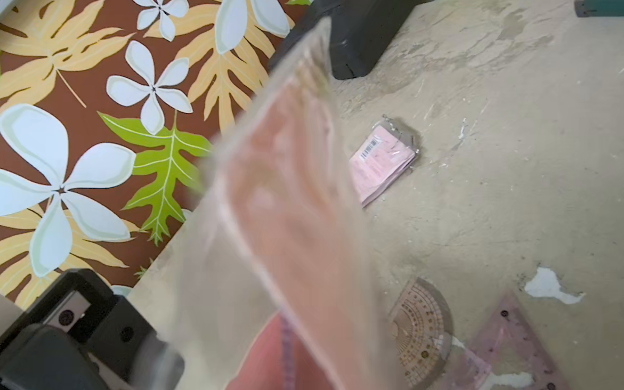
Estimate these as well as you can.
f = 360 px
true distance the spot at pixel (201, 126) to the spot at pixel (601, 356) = 66.3 centimetres
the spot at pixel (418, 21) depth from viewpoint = 56.3 centimetres
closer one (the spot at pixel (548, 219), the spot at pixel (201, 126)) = the spot at pixel (548, 219)
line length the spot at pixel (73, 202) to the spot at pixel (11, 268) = 14.3 centimetres
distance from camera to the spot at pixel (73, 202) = 60.6 centimetres
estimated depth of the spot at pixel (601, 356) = 20.9 centimetres
